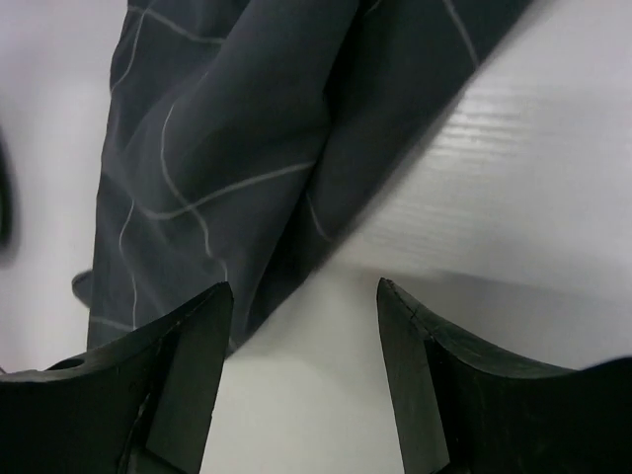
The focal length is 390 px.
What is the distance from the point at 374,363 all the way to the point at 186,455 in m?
0.106

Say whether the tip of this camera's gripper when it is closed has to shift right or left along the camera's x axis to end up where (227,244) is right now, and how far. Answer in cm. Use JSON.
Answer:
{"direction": "left", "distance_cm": 3.4}

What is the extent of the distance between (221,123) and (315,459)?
0.617ft

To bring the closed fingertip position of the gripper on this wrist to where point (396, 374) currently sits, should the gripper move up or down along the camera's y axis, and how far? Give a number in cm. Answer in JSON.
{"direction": "down", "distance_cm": 2.1}

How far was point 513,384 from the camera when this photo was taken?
47 mm

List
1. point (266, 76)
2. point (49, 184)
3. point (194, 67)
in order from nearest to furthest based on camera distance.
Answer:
point (266, 76) < point (194, 67) < point (49, 184)

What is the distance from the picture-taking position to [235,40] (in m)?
0.134

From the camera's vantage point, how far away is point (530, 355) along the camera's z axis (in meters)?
0.143

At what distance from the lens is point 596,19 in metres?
0.114

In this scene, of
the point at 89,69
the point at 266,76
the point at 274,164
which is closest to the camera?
the point at 266,76

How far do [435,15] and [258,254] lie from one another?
0.114 metres

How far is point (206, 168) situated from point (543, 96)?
0.121 meters

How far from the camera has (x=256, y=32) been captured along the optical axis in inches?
5.11

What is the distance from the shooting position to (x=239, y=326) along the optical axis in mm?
198

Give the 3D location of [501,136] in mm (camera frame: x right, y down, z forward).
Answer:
(64, -36, 135)

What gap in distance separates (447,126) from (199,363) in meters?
0.117

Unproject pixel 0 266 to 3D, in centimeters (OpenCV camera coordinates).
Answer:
(-39.3, 3.2, 47.8)

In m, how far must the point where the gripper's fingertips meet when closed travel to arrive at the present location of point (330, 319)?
0.051

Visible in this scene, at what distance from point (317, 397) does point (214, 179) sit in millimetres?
128

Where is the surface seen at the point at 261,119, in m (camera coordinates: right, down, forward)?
(-0.021, -0.044, 0.142)

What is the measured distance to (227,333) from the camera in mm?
141

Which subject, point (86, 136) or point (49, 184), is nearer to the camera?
point (86, 136)

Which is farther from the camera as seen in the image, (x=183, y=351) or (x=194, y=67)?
(x=194, y=67)

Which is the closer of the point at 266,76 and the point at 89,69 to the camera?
the point at 266,76

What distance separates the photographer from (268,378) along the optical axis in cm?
23.0

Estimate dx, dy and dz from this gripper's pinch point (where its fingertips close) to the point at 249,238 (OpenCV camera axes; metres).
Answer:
(-0.024, -0.020, 0.019)

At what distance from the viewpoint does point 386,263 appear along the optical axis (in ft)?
0.560
